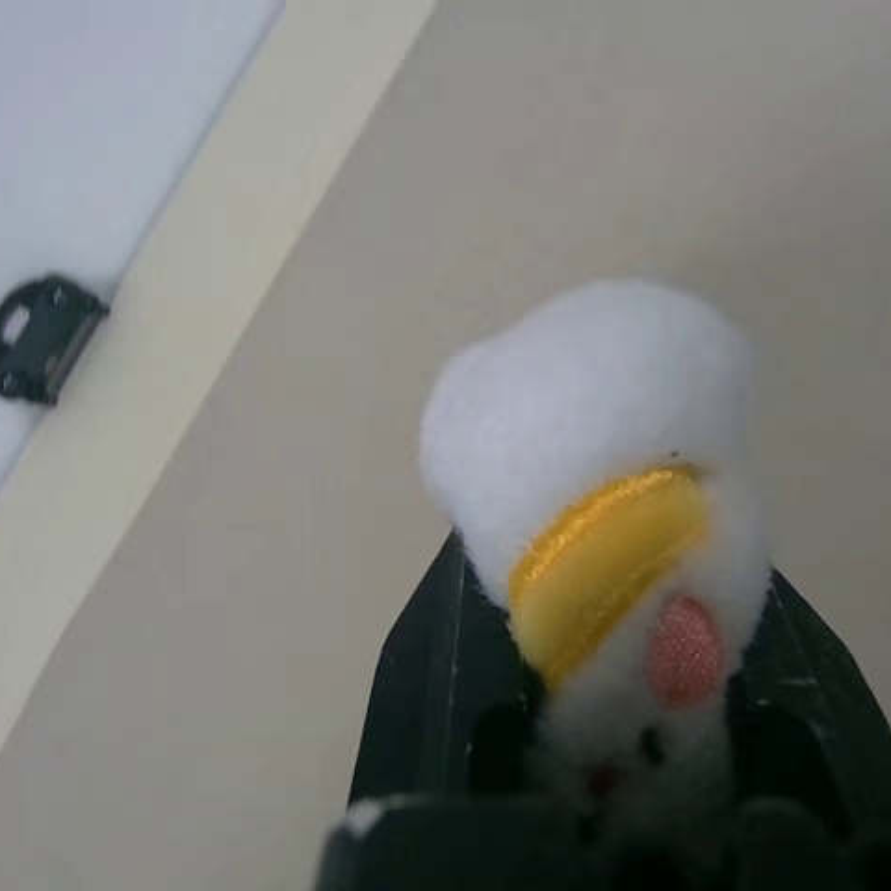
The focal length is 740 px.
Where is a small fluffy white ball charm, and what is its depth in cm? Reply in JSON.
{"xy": [583, 455], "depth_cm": 6.3}
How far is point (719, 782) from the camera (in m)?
0.065
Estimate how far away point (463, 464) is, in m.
0.069
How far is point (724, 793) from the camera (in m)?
0.065
